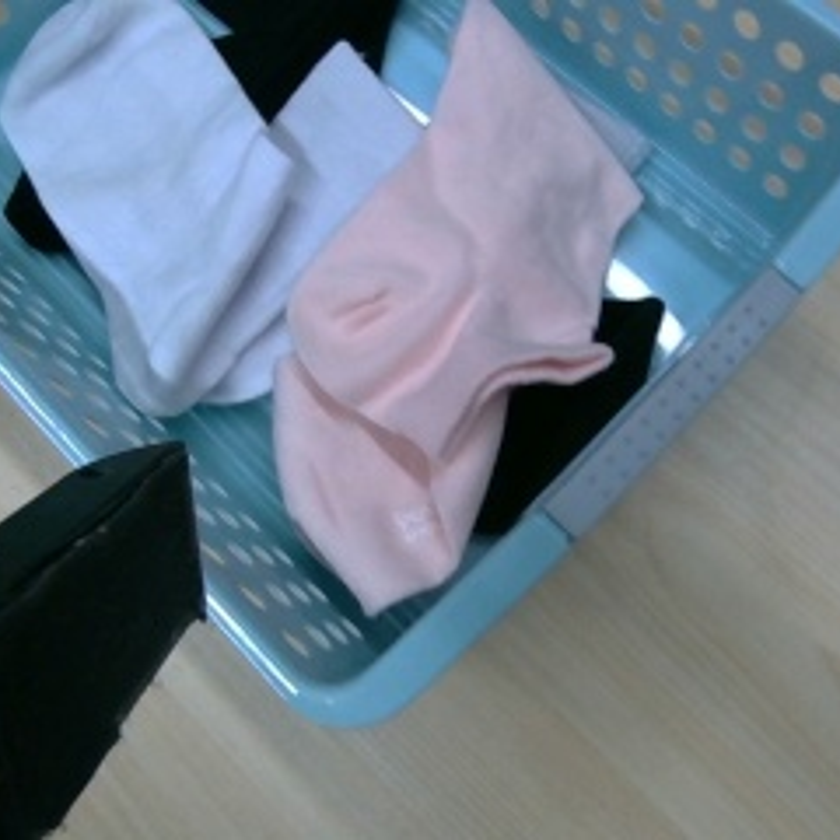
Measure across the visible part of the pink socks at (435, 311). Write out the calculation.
Physical size ≈ 7.9 cm
Opposite edges: (329, 246), (552, 383)
Apparent size = √((552 - 329)² + (383 - 246)²) = 262 px
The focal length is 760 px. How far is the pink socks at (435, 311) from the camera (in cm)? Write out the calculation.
Depth = focal length × physical size / apparent size = 760 × 7.9 / 262 = 22.9 cm
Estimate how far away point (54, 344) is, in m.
0.221
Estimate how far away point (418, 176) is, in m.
0.241
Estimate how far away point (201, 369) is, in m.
0.238
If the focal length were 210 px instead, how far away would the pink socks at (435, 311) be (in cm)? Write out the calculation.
Depth = focal length × physical size / apparent size = 210 × 7.9 / 262 = 6.3 cm
